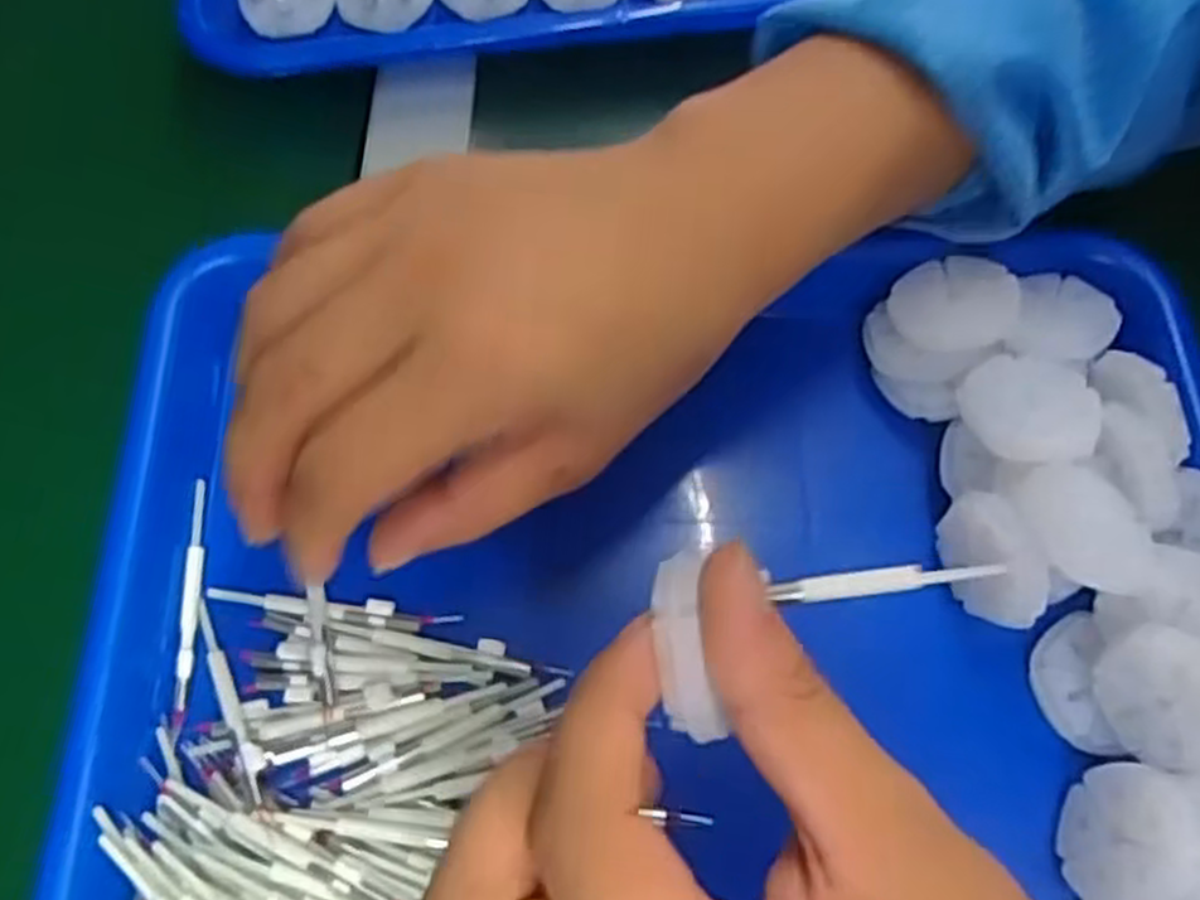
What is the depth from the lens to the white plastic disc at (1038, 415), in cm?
29.2
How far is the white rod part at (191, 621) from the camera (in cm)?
29.5
